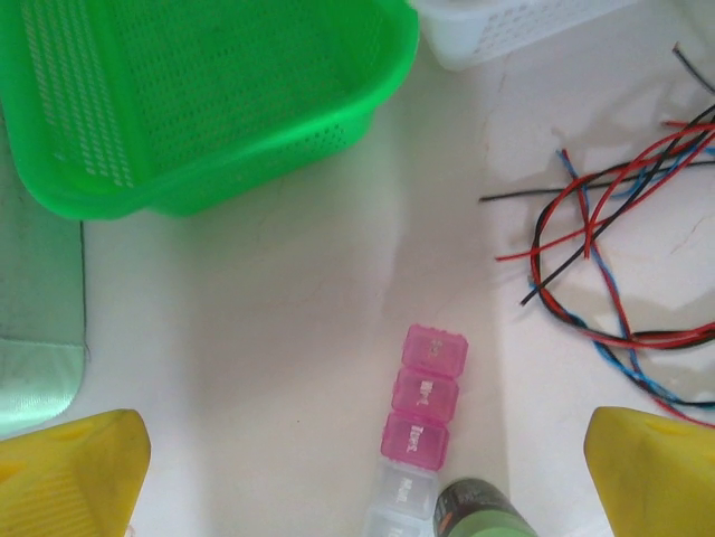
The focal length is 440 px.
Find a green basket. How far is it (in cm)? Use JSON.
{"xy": [168, 106], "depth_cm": 38.1}
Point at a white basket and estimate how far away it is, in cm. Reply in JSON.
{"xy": [467, 33], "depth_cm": 28.3}
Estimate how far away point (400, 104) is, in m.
0.359
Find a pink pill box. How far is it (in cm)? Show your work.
Position in the image: (436, 351)
Edges: (404, 342), (465, 359)
Size in the image = sqrt((465 - 404)**2 + (359 - 342)**2) = 63 px
True size ~ 4.0 cm
Depth = focal length * true size / size in the image = 440 * 4.0 / 63 = 27.9 cm
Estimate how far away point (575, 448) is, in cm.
28.0
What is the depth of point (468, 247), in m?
0.322
